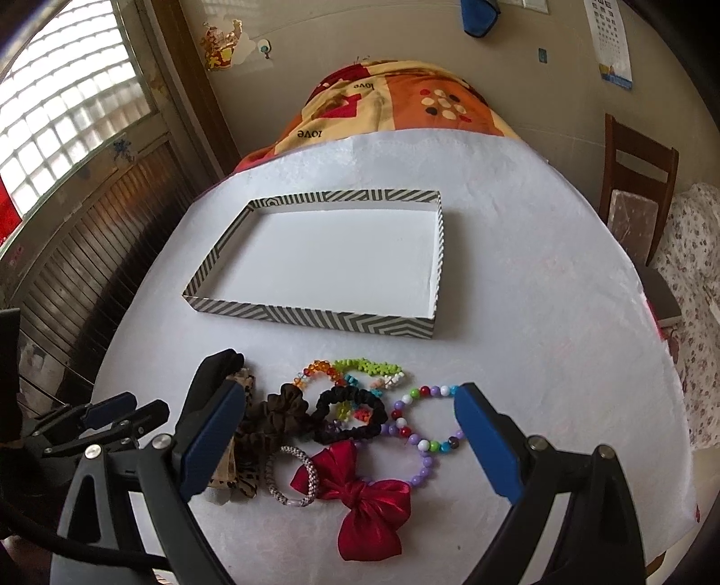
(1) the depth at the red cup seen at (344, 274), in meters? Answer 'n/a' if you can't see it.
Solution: n/a
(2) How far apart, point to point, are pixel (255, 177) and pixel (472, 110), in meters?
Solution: Around 0.514 m
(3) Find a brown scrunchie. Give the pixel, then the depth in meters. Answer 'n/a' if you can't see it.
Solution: (281, 412), 0.223 m
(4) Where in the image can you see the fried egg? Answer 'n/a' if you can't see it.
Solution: n/a
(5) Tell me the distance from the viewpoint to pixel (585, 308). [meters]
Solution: Around 0.238 m
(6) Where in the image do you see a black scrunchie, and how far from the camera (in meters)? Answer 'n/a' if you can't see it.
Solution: (356, 416), 0.230 m
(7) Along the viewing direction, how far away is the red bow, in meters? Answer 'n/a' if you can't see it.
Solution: Around 0.170 m
